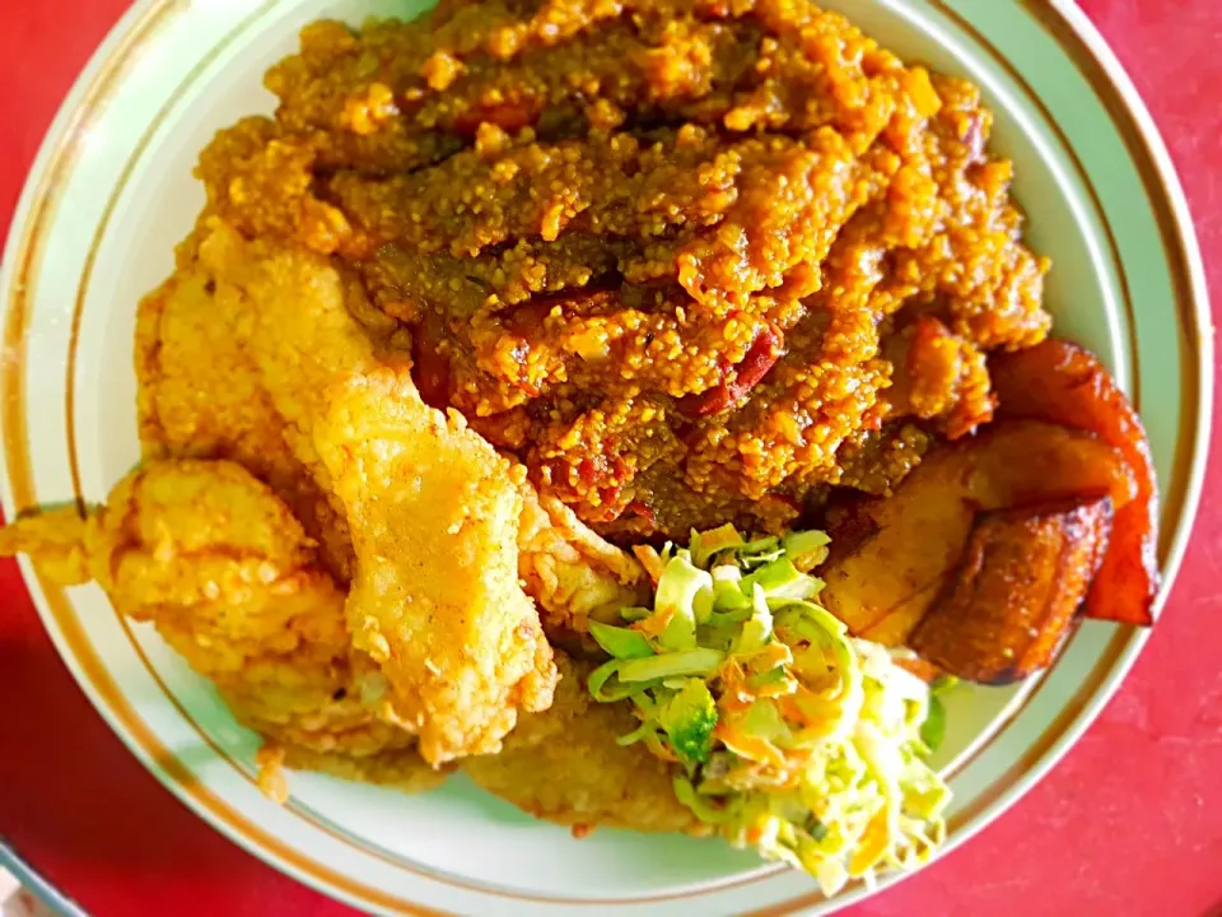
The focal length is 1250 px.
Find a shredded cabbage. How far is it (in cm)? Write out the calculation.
Location: (778, 710)
Edges: (651, 554), (915, 865)
Apparent size = sqrt((915 - 651)^2 + (865 - 554)^2) = 408 px
Physical size: about 8.9 cm
Depth = focal length * physical size / apparent size = 1250 * 8.9 / 408 = 27.3 cm
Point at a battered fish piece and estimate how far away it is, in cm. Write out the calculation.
Location: (433, 567)
Edges: (376, 372), (490, 750)
Apparent size = sqrt((490 - 376)^2 + (750 - 372)^2) = 395 px
Physical size: about 8.0 cm
Depth = focal length * physical size / apparent size = 1250 * 8.0 / 395 = 25.3 cm
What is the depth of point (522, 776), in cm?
28.9
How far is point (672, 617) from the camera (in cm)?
26.7
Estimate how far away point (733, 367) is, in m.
0.246
